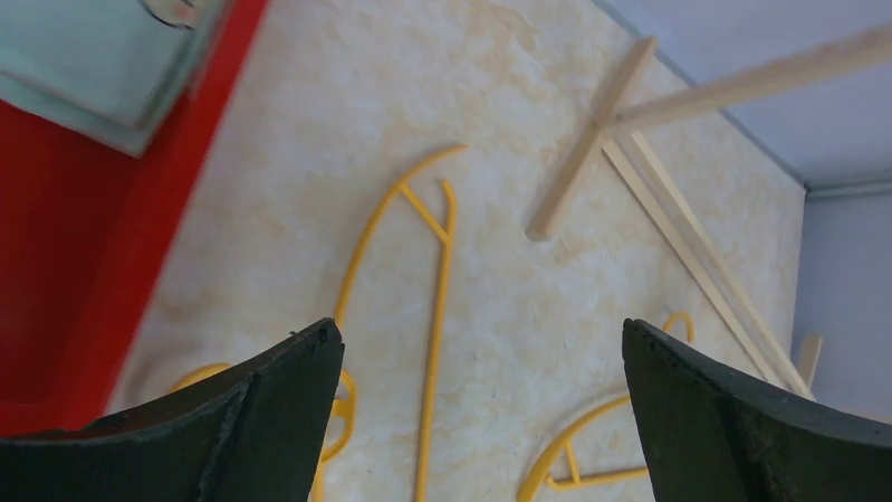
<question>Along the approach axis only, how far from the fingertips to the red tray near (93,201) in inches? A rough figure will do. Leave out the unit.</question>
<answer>4</answer>
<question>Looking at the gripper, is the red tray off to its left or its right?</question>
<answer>left</answer>
